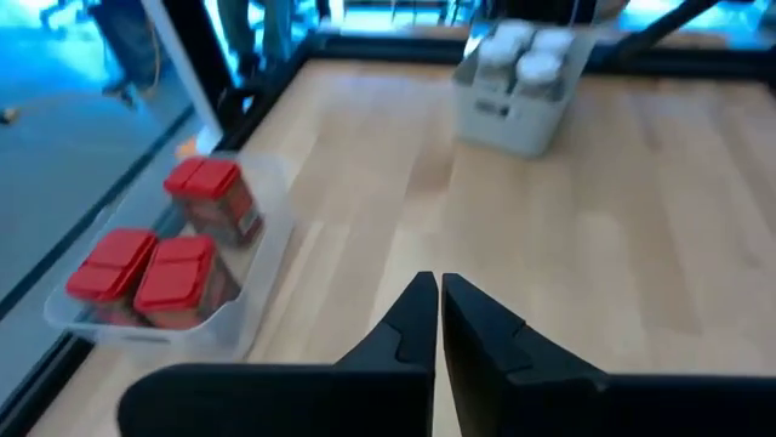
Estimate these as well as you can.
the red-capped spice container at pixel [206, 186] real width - 10 centimetres
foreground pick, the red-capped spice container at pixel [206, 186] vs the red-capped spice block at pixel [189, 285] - the red-capped spice block
